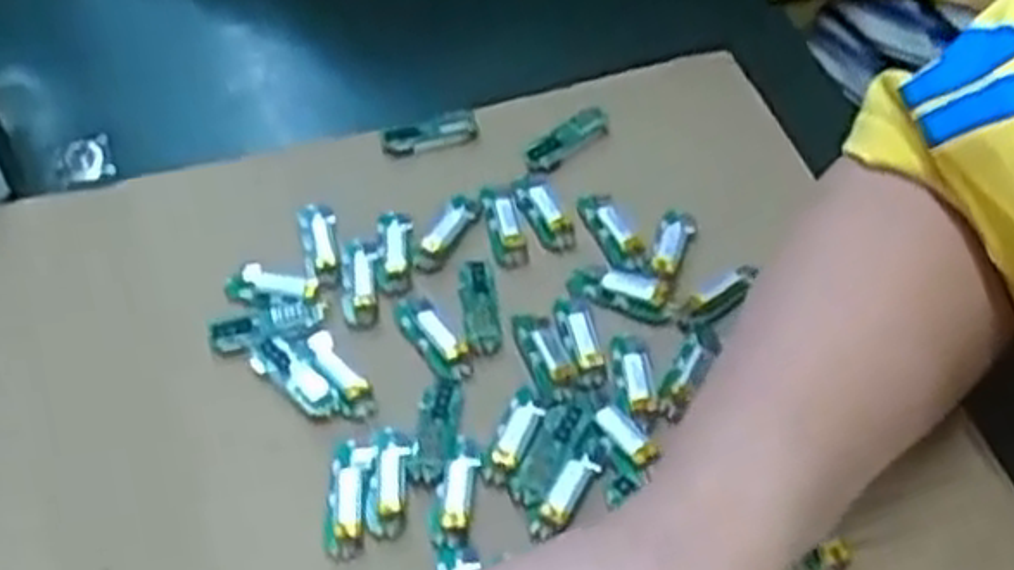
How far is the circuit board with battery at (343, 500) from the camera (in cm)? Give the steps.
Endpoints: (345, 442), (343, 560)
Actual span ≈ 4.1 cm
Span in the image = sqrt((345 - 343)^2 + (560 - 442)^2) = 118 px
Focal length ≈ 1180 px
Distance = focal length * actual span / span in the image = 1180 * 4.1 / 118 = 41.0 cm
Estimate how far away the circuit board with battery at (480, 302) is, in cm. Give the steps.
Endpoints: (472, 260), (486, 355)
Actual span ≈ 3.7 cm
Span in the image = sqrt((486 - 472)^2 + (355 - 260)^2) = 96 px
Distance = focal length * actual span / span in the image = 1180 * 3.7 / 96 = 45.5 cm
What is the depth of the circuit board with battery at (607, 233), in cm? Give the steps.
Endpoints: (589, 195), (637, 271)
Actual span ≈ 3.6 cm
Span in the image = sqrt((637 - 589)^2 + (271 - 195)^2) = 90 px
Distance = focal length * actual span / span in the image = 1180 * 3.6 / 90 = 47.2 cm
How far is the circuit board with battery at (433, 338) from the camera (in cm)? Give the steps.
Endpoints: (401, 299), (464, 378)
Actual span ≈ 3.8 cm
Span in the image = sqrt((464 - 401)^2 + (378 - 299)^2) = 101 px
Distance = focal length * actual span / span in the image = 1180 * 3.8 / 101 = 44.4 cm
